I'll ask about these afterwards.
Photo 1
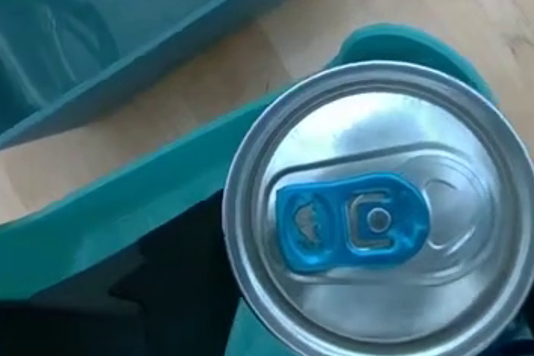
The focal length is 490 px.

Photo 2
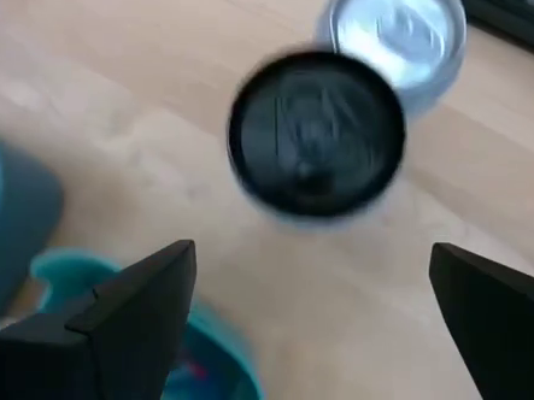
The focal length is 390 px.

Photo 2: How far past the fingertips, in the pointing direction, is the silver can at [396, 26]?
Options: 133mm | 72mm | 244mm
72mm
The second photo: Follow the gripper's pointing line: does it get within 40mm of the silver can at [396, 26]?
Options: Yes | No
No
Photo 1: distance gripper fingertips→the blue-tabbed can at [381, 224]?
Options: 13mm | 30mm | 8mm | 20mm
30mm
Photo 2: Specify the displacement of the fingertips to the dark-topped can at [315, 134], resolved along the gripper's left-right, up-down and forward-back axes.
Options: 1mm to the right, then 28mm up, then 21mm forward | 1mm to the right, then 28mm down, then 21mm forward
1mm to the right, then 28mm up, then 21mm forward
